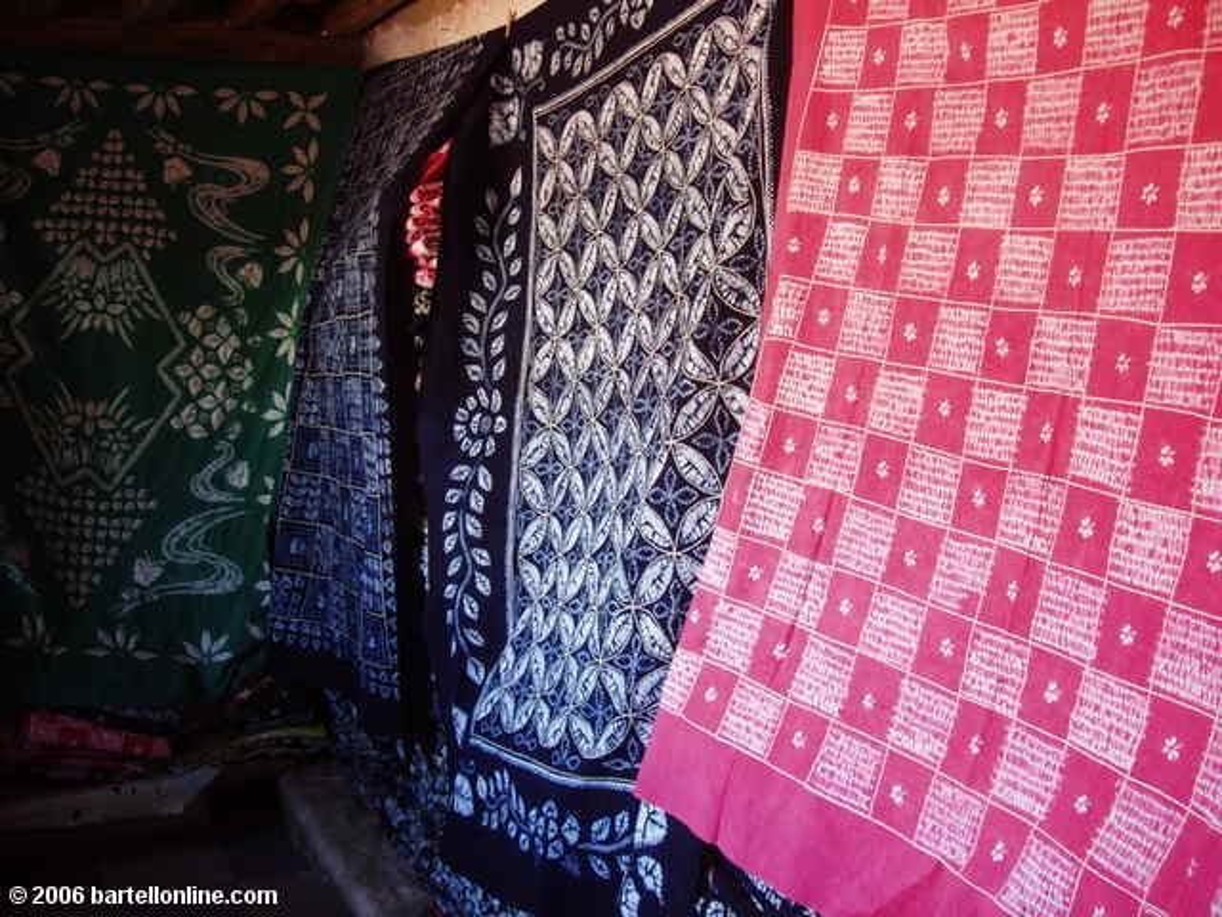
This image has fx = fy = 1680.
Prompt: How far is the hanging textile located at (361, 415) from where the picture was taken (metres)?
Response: 4.54 m

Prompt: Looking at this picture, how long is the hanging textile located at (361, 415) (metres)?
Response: 1.80 m

